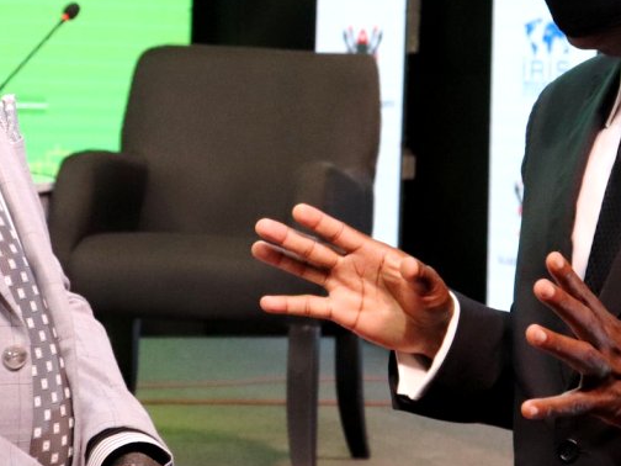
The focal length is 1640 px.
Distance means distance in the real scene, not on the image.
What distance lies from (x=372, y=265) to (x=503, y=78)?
196 inches

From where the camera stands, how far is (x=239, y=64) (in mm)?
5148

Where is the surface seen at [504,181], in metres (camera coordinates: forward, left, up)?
(6.53, -0.77, 0.20)

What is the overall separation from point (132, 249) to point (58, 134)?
3068mm

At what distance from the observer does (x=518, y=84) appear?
21.0ft

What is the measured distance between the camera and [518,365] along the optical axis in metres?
1.70

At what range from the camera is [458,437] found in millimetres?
5143

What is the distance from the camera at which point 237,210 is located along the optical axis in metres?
5.02

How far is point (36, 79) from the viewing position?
24.2ft

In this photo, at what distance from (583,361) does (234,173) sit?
3727mm

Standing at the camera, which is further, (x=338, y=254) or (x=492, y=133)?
(x=492, y=133)

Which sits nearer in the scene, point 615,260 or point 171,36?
point 615,260

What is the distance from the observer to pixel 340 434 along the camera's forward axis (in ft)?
16.9

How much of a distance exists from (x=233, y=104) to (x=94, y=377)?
3567 millimetres

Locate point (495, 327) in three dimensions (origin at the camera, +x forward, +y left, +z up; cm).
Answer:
(171, -19, -10)

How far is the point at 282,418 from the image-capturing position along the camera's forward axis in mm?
5387

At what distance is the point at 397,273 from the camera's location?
159cm

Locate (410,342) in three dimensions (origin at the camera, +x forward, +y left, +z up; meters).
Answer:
(1.65, -0.10, -0.11)

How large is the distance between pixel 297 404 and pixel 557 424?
276cm

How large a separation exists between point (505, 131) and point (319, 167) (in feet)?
7.14

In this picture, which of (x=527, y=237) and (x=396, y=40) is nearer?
(x=527, y=237)

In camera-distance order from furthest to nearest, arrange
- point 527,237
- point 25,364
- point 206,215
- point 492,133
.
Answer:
1. point 492,133
2. point 206,215
3. point 527,237
4. point 25,364

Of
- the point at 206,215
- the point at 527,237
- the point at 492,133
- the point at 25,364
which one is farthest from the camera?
the point at 492,133
